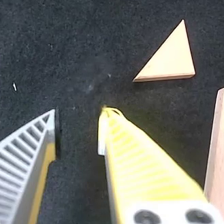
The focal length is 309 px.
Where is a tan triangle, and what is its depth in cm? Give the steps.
Pixel: (167, 61)
Opposite edges: (157, 50), (190, 77)
Span in pixels = sqrt((190 - 157)**2 + (77 - 50)**2) = 43 px
Real span ~ 2.4 cm
Distance from the camera = focal length * real span / span in pixels = 309 * 2.4 / 43 = 17.2 cm
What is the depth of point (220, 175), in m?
0.160
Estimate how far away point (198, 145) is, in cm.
16.9
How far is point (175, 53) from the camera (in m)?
0.177
